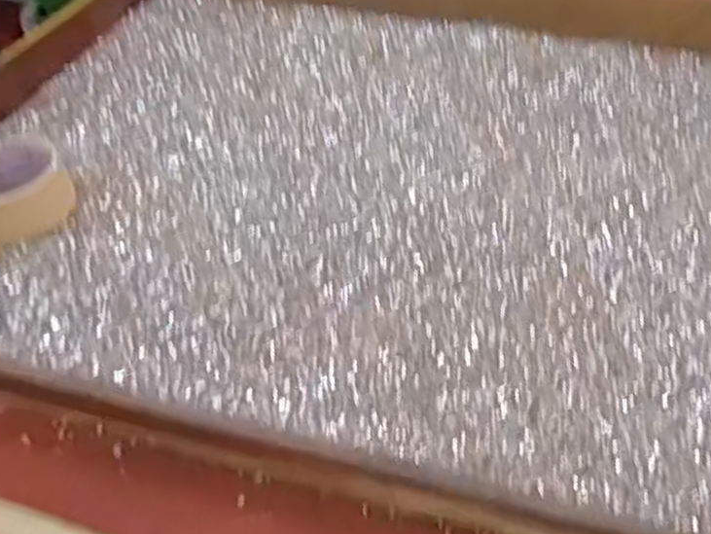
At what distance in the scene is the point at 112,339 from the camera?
0.665 m

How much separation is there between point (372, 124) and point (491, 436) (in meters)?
0.374

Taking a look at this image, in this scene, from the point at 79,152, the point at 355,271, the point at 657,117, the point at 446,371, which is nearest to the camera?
the point at 446,371

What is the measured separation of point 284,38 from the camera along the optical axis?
37.37 inches

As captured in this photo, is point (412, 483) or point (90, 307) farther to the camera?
point (90, 307)

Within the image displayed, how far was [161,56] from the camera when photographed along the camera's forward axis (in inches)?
37.51

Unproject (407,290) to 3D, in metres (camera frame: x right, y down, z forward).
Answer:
(0.045, 0.017, 0.658)

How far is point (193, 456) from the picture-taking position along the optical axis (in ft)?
1.967

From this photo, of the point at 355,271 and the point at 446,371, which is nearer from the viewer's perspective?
the point at 446,371

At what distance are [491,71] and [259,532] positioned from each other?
51.8cm

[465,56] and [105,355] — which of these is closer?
[105,355]

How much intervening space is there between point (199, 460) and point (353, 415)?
0.110 metres

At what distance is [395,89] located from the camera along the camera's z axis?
0.841 m

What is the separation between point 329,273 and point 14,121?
0.426 meters

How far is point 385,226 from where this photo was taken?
0.711m

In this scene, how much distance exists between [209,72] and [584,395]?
0.581 metres

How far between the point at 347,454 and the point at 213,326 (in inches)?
7.16

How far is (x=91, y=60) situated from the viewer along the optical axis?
0.959 m

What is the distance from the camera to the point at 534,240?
26.43 inches

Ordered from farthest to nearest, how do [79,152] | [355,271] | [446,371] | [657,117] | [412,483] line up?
1. [79,152]
2. [657,117]
3. [355,271]
4. [446,371]
5. [412,483]

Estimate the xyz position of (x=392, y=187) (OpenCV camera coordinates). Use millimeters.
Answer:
(37, -77, 745)

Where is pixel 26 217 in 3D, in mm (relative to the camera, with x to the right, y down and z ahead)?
(-290, -50, 764)

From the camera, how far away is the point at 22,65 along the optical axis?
36.74 inches
